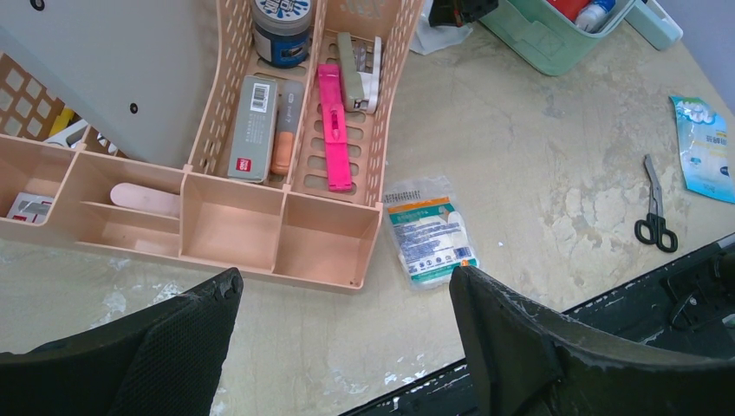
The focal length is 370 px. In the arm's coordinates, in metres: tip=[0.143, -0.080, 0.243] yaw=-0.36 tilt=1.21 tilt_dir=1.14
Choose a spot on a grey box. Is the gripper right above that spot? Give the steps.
Grey box: at (253, 133)
Going straight down, the gripper lands at: (314, 323)
Gap right in the picture ≈ -0.071 m
Gap up in the picture ≈ 0.164 m
Picture right, in the arm's axes = (cos(yaw), sin(yaw)) = (cos(-0.36), sin(-0.36)) = (0.936, -0.352)
Picture up, in the arm's axes = (-sin(yaw), cos(yaw)) = (0.352, 0.936)
Move = gap right * picture right + gap up * picture up = -0.071 * (0.936, -0.352) + 0.164 * (0.352, 0.936) = (-0.009, 0.178) m
New position = tip + move = (0.143, -0.080) + (-0.009, 0.178) = (0.134, 0.098) m
Length of the move = sqrt((-0.009)^2 + 0.178^2) = 0.178 m
Lined up (within 0.02 m)? 0.178 >= 0.02, so no
